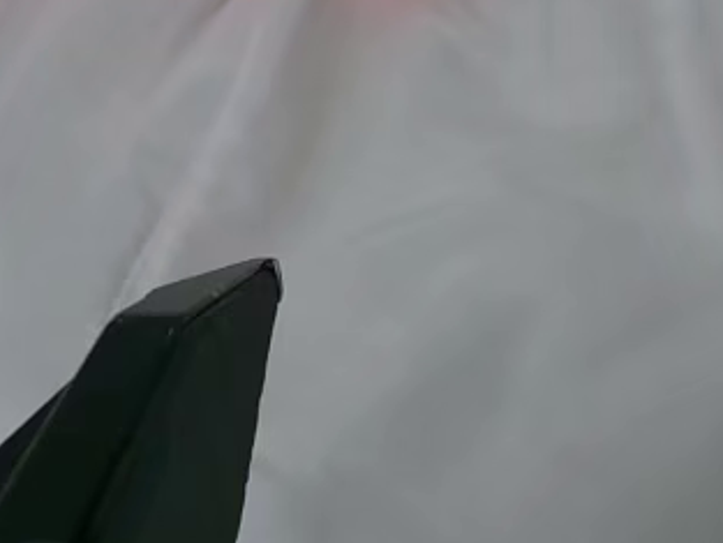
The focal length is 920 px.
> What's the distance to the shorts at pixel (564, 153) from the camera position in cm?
21.0 cm
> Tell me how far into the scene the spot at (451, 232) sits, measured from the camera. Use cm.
20.8 cm
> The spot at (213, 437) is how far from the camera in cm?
8.3 cm
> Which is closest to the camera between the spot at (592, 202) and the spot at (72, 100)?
The spot at (592, 202)
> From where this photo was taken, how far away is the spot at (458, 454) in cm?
18.3 cm
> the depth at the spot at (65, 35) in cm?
25.5 cm
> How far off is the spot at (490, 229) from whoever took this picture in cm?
20.6 cm
